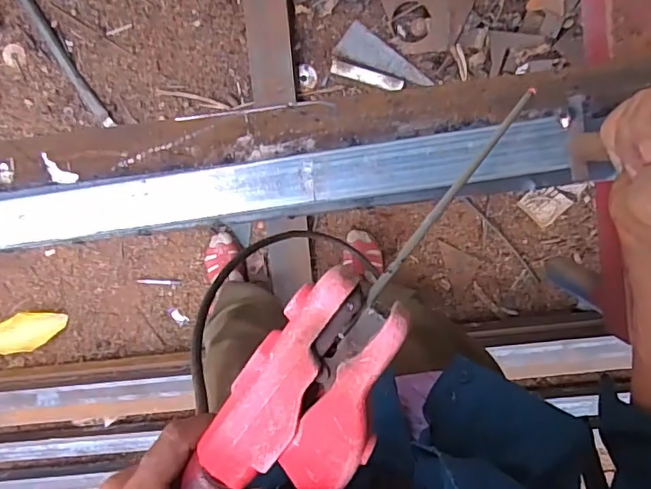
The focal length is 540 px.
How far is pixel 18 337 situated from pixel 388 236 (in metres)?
0.952

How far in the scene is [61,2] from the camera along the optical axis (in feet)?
4.124

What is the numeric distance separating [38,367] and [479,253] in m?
1.156

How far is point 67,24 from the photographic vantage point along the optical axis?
4.159 feet

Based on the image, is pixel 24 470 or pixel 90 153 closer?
pixel 90 153

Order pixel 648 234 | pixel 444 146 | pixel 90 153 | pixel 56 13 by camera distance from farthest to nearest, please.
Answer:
pixel 56 13, pixel 90 153, pixel 444 146, pixel 648 234

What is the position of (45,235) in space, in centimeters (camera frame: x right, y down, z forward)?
(-22.1, -0.7, 43.0)

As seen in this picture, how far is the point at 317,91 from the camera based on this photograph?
126.1cm

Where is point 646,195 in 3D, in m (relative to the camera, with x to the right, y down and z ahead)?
(0.164, -0.025, 0.272)

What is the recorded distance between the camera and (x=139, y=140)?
49.9 centimetres

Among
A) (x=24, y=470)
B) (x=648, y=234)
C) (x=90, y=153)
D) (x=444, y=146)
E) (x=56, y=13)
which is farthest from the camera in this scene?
(x=24, y=470)

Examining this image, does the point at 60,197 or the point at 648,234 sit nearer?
the point at 648,234

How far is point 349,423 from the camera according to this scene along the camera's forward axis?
258mm

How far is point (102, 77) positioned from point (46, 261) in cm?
47.5

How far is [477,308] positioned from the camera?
1296 millimetres

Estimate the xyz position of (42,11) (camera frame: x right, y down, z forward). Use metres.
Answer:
(-0.654, -0.539, 1.259)

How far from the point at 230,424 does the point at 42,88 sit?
1286 mm

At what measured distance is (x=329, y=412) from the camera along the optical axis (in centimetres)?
25.9

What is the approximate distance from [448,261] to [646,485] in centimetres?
97.6

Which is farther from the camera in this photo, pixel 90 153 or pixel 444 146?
pixel 90 153

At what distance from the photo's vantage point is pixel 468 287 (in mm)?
1292

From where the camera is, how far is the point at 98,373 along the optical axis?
129.9cm

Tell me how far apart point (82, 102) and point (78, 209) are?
1012 millimetres
